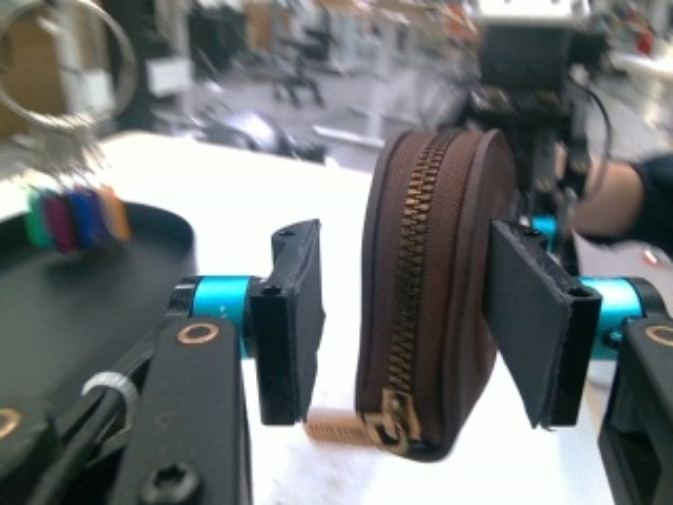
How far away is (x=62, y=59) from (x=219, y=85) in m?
1.661

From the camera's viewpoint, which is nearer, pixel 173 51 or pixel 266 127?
pixel 266 127

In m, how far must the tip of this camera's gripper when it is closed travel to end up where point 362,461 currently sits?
0.162

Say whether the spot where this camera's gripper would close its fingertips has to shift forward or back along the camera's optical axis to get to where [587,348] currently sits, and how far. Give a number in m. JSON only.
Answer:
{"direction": "back", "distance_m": 0.043}

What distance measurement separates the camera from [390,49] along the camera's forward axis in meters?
2.910

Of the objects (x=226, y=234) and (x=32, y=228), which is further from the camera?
(x=226, y=234)

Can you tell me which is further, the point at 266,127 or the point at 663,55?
the point at 663,55

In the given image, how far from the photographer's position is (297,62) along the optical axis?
3987mm

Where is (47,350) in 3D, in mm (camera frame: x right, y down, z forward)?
(-174, 59, 283)

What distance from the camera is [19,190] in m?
0.473

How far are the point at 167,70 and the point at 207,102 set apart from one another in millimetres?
585

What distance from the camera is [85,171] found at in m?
0.341

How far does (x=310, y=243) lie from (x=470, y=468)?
19.7 cm

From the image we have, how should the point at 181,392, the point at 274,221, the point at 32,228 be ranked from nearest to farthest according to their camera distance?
the point at 181,392 → the point at 32,228 → the point at 274,221

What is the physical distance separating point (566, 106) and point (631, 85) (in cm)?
282.8

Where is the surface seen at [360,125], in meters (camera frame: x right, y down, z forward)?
(0.175, -0.895, 3.197)

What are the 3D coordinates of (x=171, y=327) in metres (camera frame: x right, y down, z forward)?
(-0.027, 0.012, 0.076)

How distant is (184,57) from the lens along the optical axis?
256.3 cm

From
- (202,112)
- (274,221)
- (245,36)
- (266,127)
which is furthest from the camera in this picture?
(245,36)

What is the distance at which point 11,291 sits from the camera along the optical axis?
0.326 m

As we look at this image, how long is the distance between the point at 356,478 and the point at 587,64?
0.232 metres

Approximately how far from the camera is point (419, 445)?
97 mm

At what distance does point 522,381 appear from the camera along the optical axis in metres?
0.081

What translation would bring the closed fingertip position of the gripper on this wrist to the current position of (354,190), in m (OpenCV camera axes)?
(0.005, -0.081, 0.440)

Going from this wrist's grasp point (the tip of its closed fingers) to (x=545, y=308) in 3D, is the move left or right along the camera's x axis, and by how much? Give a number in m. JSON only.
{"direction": "right", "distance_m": 0.017}

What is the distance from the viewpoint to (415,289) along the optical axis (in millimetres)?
90

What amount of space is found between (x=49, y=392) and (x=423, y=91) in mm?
3219
